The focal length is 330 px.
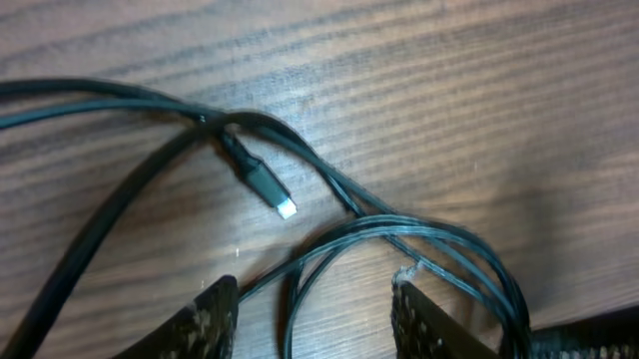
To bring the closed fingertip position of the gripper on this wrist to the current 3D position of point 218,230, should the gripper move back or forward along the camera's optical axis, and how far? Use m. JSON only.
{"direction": "forward", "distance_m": 0.045}

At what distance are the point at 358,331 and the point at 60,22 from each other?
0.183m

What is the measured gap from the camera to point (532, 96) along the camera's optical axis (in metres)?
0.193

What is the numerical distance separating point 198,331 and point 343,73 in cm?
12.8

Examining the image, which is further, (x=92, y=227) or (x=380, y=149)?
(x=380, y=149)

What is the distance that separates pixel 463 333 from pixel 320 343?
10.8cm

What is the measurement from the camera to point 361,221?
0.157 metres

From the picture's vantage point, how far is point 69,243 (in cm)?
12.3

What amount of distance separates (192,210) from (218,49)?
0.229 feet

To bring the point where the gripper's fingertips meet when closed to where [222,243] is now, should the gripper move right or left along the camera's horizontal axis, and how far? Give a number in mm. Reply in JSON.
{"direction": "left", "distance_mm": 42}

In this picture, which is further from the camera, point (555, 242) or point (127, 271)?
point (555, 242)

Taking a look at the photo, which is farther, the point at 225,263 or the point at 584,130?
the point at 584,130

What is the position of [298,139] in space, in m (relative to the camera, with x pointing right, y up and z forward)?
(-0.010, 0.019, 0.149)

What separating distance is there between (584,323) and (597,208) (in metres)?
0.096

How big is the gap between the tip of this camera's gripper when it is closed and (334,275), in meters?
0.063

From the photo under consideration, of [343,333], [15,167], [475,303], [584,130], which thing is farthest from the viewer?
[584,130]

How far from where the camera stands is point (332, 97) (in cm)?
15.4

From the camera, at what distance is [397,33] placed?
16.4 centimetres

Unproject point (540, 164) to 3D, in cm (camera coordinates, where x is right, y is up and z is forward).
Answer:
(13.4, 1.0, 19.6)

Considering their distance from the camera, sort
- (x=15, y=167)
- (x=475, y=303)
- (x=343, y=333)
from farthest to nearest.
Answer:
(x=475, y=303), (x=343, y=333), (x=15, y=167)

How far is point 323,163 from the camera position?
0.151 m

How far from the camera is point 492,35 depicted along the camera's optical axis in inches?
7.21

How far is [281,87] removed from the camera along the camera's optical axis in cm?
14.7

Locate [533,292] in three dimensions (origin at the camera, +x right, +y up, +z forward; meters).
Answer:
(0.131, -0.069, 0.197)

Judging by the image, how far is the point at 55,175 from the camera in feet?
0.399

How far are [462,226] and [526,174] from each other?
5.5cm

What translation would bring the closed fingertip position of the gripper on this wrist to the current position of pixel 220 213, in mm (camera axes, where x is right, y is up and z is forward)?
(-42, 19, 45)
